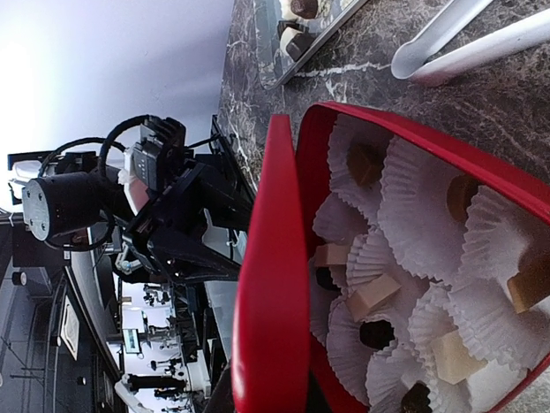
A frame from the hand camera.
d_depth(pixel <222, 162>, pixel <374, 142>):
40cm.
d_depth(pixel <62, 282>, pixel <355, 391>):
416cm.
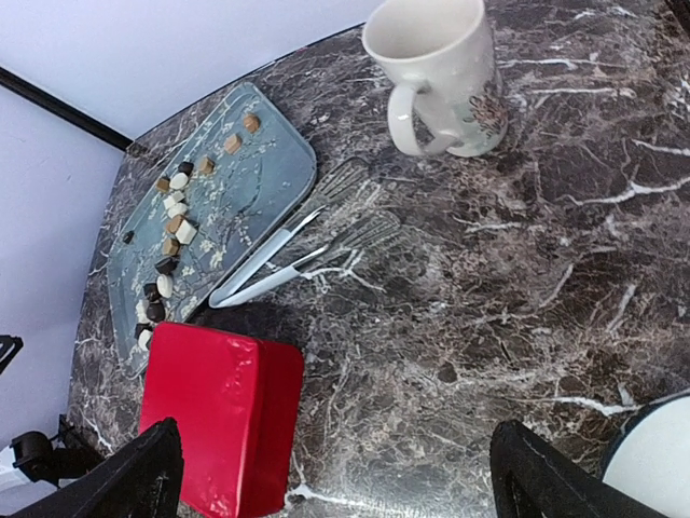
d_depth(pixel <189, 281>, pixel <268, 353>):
17cm.
